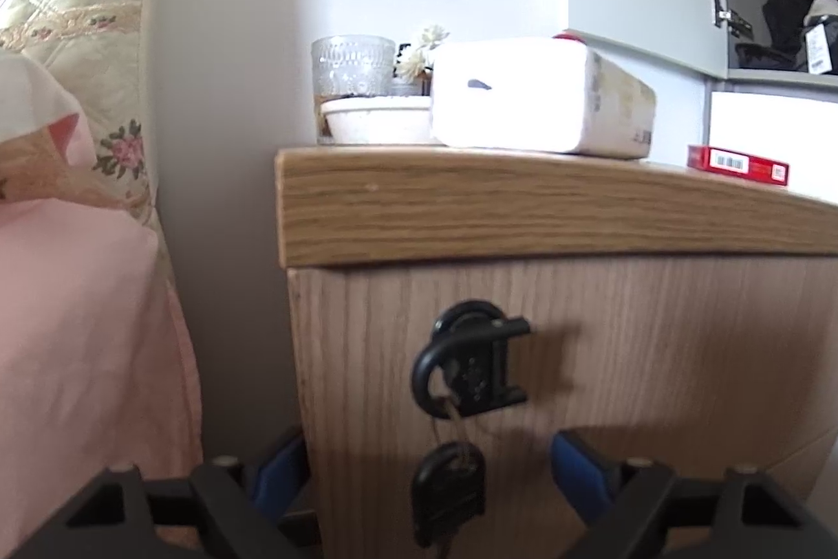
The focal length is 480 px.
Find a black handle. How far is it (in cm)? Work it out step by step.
Location: (475, 359)
Edges: (466, 417), (474, 299)
Size in pixels = √((474 - 466)² + (417 - 299)²) = 118 px
Real size ≈ 3.1 cm
Distance from the camera = focal length × real size / size in pixels = 480 × 3.1 / 118 = 12.6 cm
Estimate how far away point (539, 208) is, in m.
0.116
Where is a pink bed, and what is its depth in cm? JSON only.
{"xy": [33, 351], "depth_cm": 12.5}
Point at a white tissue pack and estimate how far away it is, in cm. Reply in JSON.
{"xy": [531, 92], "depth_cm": 20.4}
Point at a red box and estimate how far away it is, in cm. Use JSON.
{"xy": [739, 165], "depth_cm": 32.3}
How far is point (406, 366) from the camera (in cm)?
12.9
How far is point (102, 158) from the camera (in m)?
0.316
